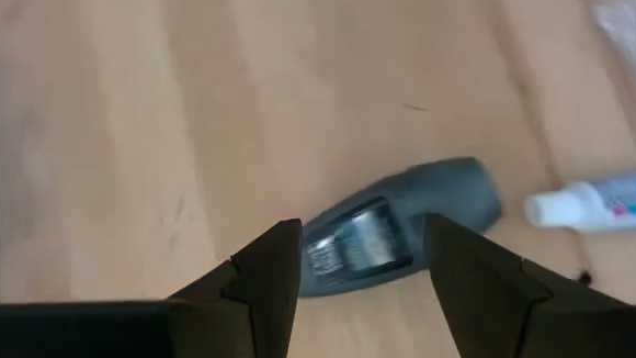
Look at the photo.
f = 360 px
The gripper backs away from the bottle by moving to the left.
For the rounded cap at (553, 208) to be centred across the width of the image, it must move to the left.
